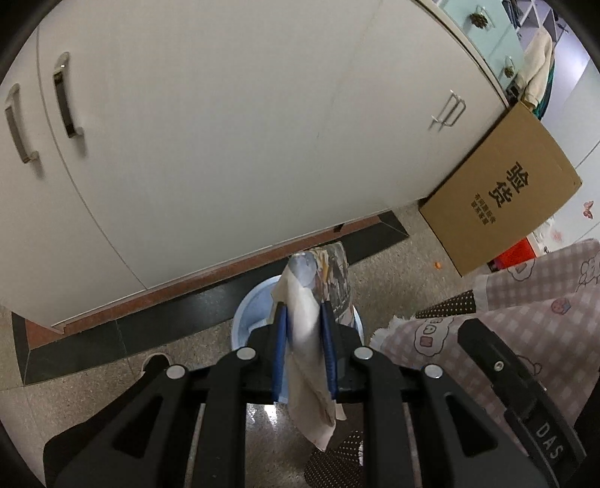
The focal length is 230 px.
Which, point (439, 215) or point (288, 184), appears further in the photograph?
point (439, 215)

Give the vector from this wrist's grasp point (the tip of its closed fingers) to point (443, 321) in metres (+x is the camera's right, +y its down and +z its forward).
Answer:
(0.199, 0.065, 0.139)

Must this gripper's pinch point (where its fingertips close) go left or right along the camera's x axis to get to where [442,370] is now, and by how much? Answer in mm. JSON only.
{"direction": "right", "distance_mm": 49}

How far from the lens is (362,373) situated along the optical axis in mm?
70

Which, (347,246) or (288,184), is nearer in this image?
(288,184)

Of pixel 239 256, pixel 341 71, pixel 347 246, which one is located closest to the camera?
pixel 341 71

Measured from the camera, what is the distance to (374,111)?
0.35m

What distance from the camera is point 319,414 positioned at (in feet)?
0.34

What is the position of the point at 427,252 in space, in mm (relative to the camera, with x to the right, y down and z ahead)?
(595, 10, 979)

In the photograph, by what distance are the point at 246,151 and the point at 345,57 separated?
200 millimetres

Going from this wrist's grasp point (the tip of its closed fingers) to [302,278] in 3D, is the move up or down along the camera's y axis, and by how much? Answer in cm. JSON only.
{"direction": "up", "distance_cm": 2.1}

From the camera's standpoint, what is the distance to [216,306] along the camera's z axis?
61.5 centimetres

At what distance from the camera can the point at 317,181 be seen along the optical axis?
0.48 meters

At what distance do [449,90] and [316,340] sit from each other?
58.0cm

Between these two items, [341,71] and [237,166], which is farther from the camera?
[237,166]

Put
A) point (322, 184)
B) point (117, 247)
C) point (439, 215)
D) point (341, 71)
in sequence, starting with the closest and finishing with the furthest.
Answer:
point (341, 71) < point (117, 247) < point (322, 184) < point (439, 215)

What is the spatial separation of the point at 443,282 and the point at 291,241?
733 mm

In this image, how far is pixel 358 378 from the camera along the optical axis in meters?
0.07

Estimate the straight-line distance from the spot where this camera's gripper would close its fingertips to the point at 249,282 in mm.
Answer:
574

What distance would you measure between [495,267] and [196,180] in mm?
1610

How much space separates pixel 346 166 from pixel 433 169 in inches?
20.47

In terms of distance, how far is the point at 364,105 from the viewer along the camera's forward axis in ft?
1.07

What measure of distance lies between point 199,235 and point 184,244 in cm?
3.8

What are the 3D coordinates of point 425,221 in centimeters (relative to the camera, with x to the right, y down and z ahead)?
(65.7, -15.4, 109.3)

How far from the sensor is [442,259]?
1.00 m

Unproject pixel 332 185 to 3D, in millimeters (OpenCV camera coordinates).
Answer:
(73, -154, 530)

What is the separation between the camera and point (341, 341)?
86 millimetres
